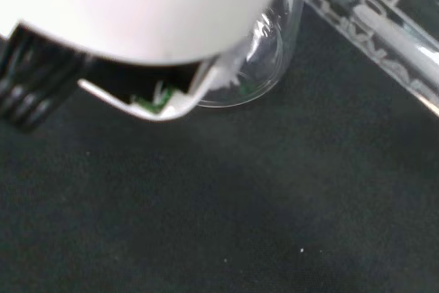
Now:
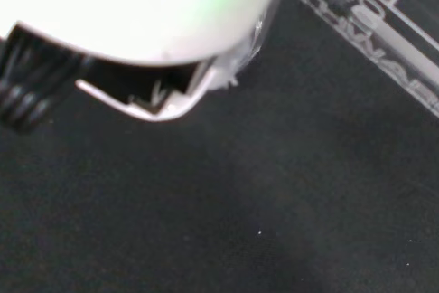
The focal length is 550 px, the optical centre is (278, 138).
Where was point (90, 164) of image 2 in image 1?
[129, 191]
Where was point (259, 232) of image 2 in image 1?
[301, 251]
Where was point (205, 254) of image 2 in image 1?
[247, 275]
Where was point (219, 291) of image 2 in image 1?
out of view
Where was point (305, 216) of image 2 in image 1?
[349, 231]
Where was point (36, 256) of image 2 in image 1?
[80, 285]
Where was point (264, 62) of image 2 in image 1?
[295, 78]
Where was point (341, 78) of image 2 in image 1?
[377, 86]
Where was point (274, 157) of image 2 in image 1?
[312, 172]
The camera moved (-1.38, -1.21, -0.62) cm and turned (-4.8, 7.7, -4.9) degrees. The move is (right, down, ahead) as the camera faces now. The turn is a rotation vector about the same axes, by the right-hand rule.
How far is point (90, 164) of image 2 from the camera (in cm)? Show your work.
In image 1: (129, 191)
Lens distortion: small
Without the rotation = (129, 191) rotated by (4.8, -7.7, 4.9) degrees = (45, 129)
Parallax in x = 45 - 90 = -45 px
Pixels from centre = 45 - 278 = -233 px
Depth = (focal length * move right - pixels from centre * move ahead) / parallax = (550 * (-1.38) - (-233) * (-0.62)) / (-45) = (-759 - 144.46) / (-45) = -903.46 / (-45) = 20.1 cm
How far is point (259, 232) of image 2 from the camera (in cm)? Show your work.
In image 1: (301, 251)
Lens distortion: small
Without the rotation = (301, 251) rotated by (4.8, -7.7, 4.9) degrees = (219, 202)
Parallax in x = 219 - 259 = -40 px
Pixels from centre = 219 - 278 = -59 px
Depth = (focal length * move right - pixels from centre * move ahead) / parallax = (550 * (-1.38) - (-59) * (-0.62)) / (-40) = (-759 - 36.58) / (-40) = -795.58 / (-40) = 19.9 cm
